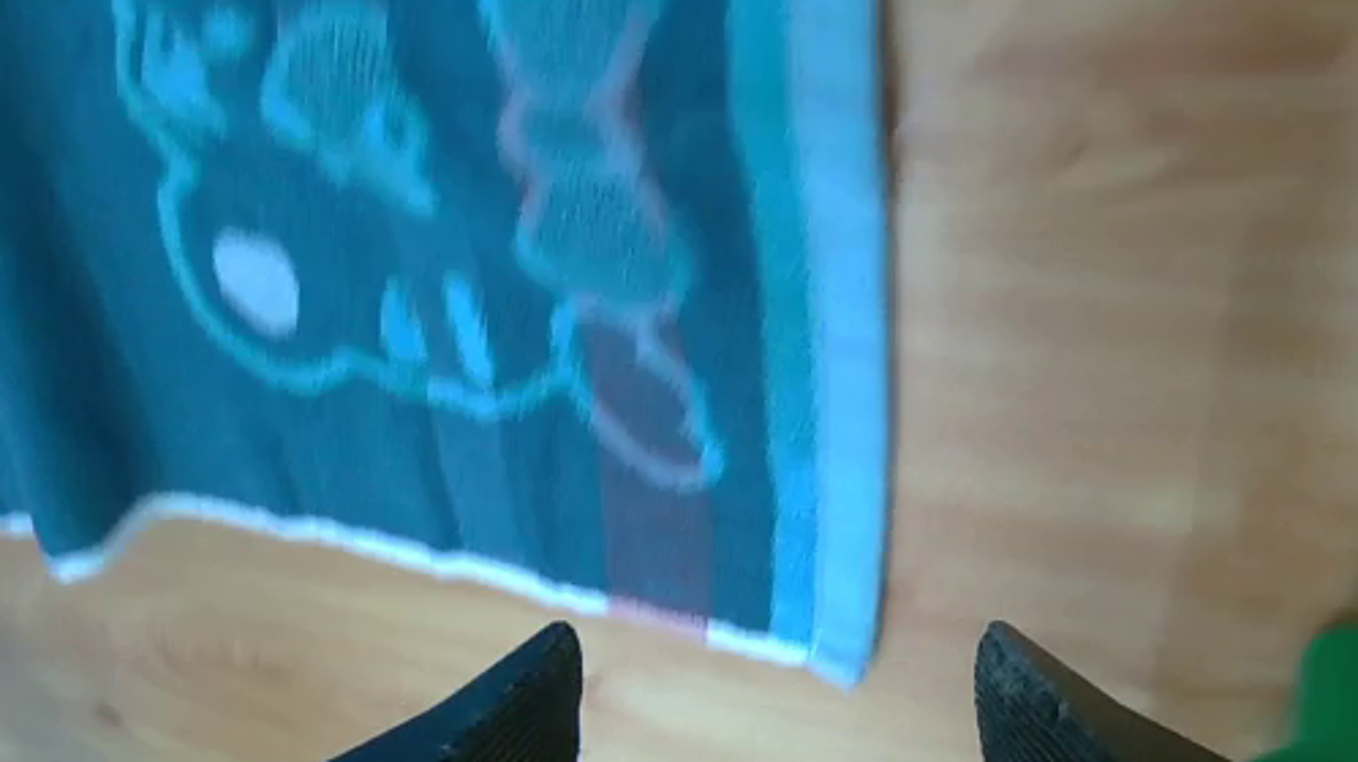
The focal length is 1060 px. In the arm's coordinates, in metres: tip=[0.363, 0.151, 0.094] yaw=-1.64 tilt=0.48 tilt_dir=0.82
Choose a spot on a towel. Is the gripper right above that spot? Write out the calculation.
Towel: pixel (409, 210)
Going straight down, the gripper lands at: (930, 409)
Offset right in the image ≈ -0.118 m
Offset up in the image ≈ 0.028 m
Image right, in the arm's axes = (cos(yaw), sin(yaw)) = (cos(-1.64), sin(-1.64)) = (-0.069, -0.998)
Image up, in the arm's axes = (-sin(yaw), cos(yaw)) = (0.998, -0.069)
Move = offset right × image right + offset up × image up = -0.118 × (-0.069, -0.998) + 0.028 × (0.998, -0.069) = (0.036, 0.116) m
Target = tip + move = (0.363, 0.151) + (0.036, 0.116) = (0.399, 0.267) m
Distance to move = √(0.036² + 0.116²) = 0.121 m
Lined up (within 0.02 m)? 0.121 ≥ 0.02, so no
